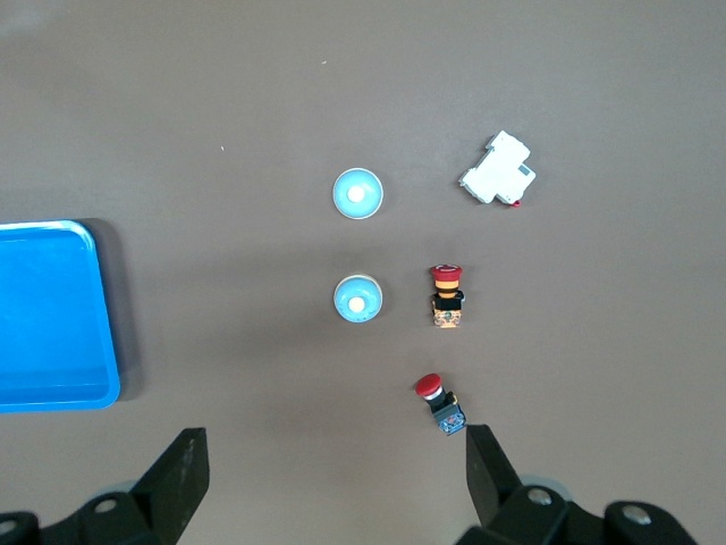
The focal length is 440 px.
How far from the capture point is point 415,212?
1.850 ft

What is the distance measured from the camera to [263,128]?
1.820ft

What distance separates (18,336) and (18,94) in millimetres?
331

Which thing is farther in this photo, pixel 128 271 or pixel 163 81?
pixel 128 271

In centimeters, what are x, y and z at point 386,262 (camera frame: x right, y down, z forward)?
(2.7, -1.5, 57.8)

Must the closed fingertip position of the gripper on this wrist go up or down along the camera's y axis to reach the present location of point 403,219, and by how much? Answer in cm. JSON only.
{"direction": "up", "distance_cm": 13.0}

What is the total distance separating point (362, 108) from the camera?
54.3 centimetres

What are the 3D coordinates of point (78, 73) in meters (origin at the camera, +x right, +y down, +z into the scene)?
(-0.366, -0.256, 0.554)

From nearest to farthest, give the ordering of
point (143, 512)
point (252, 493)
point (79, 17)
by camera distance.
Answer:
point (143, 512), point (79, 17), point (252, 493)

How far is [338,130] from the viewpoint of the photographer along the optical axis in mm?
550

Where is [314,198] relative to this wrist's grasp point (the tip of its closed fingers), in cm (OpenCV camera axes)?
(-5.5, -15.8, 40.4)

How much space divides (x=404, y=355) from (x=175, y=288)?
1.074 ft

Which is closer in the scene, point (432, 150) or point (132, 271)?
point (432, 150)

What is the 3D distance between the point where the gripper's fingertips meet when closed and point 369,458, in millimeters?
512

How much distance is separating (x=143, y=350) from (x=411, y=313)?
382mm

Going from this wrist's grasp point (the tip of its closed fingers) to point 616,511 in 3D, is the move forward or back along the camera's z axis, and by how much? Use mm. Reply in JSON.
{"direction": "back", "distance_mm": 66}

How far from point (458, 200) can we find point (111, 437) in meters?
0.610

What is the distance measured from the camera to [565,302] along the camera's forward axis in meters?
0.574

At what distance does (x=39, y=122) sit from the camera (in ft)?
1.864

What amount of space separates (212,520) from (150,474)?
66.4cm

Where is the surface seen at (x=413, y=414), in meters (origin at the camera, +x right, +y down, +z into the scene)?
(0.067, 0.197, 0.616)

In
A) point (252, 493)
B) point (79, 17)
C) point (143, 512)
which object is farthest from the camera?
point (252, 493)

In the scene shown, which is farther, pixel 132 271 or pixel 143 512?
pixel 132 271

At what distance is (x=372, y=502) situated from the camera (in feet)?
2.122

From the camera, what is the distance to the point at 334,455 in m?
0.636

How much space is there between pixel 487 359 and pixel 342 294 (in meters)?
0.217

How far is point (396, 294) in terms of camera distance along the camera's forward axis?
585 millimetres
